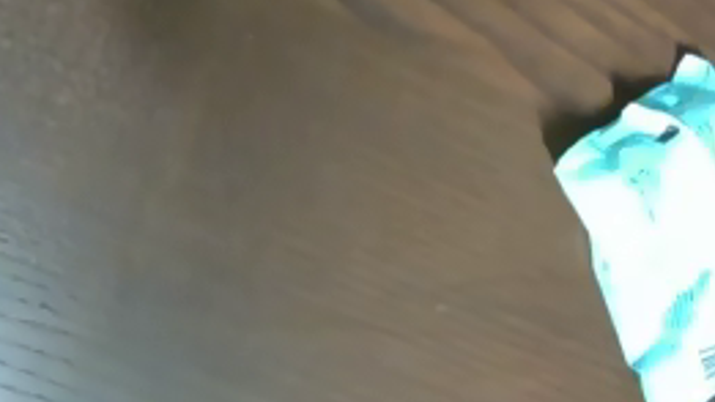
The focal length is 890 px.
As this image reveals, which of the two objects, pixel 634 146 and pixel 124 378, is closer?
pixel 124 378

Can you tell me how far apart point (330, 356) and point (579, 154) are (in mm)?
113

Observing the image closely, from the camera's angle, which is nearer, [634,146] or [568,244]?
[634,146]

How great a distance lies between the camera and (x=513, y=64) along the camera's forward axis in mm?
329

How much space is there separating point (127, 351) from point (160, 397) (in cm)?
2.0

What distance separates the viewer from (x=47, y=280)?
0.937 ft

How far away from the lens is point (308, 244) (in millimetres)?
312

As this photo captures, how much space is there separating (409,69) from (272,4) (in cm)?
5.5

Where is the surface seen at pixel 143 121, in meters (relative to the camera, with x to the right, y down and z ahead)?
(-0.070, -0.026, 0.289)

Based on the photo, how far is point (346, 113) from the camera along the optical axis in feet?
1.019

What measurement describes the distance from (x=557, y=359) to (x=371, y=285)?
0.082m

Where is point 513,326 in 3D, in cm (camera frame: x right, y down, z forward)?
(5.8, 4.6, 34.1)

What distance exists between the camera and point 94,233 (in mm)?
288

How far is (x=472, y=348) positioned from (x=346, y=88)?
10.7 cm

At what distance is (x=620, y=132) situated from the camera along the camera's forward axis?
0.323 metres

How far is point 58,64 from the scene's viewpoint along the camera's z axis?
27.8 centimetres

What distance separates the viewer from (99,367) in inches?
11.60

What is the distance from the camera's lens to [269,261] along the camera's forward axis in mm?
308

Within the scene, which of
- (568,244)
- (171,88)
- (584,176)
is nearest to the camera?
(171,88)

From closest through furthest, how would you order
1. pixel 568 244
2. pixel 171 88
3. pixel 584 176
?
pixel 171 88 → pixel 584 176 → pixel 568 244

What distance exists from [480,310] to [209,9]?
0.484ft

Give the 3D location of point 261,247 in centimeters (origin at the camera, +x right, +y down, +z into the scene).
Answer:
(-3.3, 1.5, 30.7)
